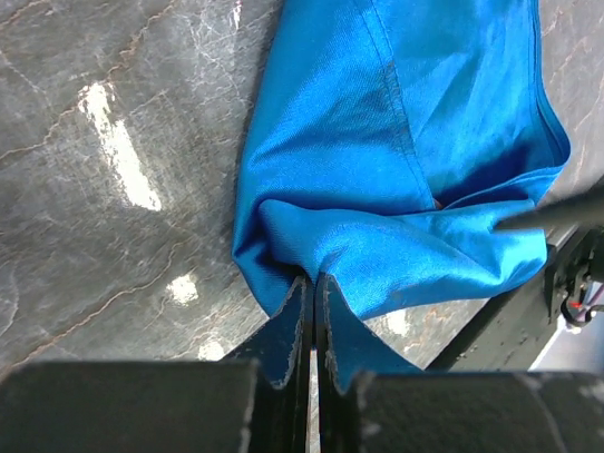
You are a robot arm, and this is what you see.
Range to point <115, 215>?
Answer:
13.4 cm
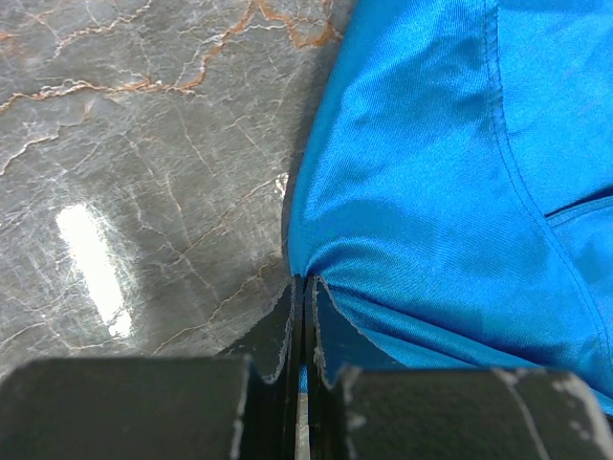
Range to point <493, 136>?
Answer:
16.9 cm
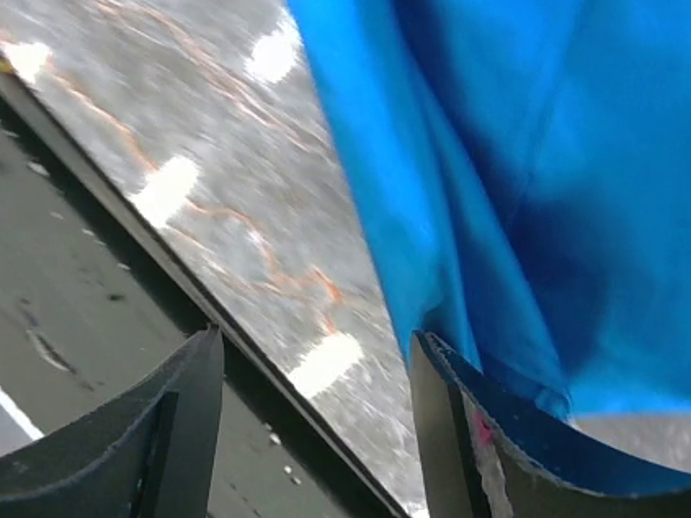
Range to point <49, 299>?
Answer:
25.7 cm
